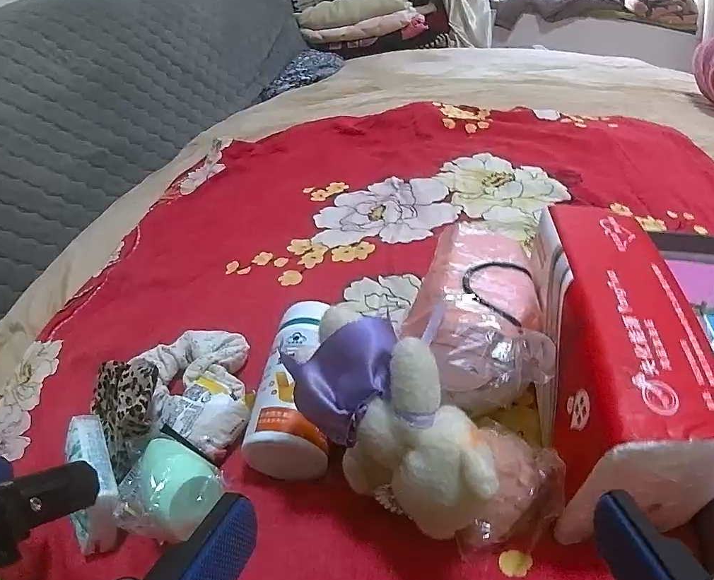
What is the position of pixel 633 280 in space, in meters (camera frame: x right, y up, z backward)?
(0.135, 0.010, -0.184)

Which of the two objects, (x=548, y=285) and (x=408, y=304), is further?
(x=408, y=304)

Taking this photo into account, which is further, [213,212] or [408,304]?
[213,212]

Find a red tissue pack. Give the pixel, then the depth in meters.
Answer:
(630,359), 0.144 meters

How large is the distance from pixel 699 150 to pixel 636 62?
3.851ft

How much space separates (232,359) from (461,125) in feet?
1.646

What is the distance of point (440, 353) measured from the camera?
20.3cm

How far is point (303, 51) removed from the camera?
1.572 meters

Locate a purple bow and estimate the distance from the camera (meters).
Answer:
[347, 376], 0.165 meters

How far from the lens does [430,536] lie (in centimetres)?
17.0

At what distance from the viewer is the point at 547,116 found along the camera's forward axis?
2.025 ft

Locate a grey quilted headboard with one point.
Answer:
[44, 126]

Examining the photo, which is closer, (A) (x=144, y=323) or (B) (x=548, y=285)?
(B) (x=548, y=285)

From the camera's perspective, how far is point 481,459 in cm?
13.1

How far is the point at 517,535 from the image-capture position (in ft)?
0.514

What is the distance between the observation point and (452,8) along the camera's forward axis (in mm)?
2047

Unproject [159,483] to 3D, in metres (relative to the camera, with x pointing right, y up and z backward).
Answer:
(-0.100, -0.088, -0.181)

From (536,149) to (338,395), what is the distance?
0.500 metres

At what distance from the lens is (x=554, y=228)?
0.229 m

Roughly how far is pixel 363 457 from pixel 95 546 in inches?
7.21
